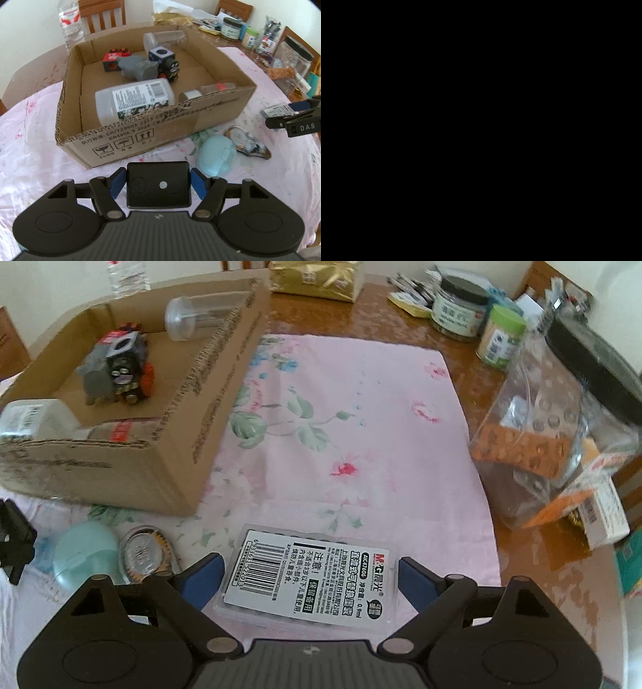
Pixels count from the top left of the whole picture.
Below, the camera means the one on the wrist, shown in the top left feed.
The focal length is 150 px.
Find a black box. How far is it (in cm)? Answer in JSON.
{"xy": [158, 185], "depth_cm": 13.7}
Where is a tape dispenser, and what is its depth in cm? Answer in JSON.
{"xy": [249, 143], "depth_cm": 19.6}
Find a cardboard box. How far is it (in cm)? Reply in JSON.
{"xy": [128, 138], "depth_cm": 15.3}
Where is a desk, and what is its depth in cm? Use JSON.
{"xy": [30, 140], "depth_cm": 19.8}
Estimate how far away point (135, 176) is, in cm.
14.0
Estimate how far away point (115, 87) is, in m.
0.151
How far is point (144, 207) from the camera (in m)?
0.130
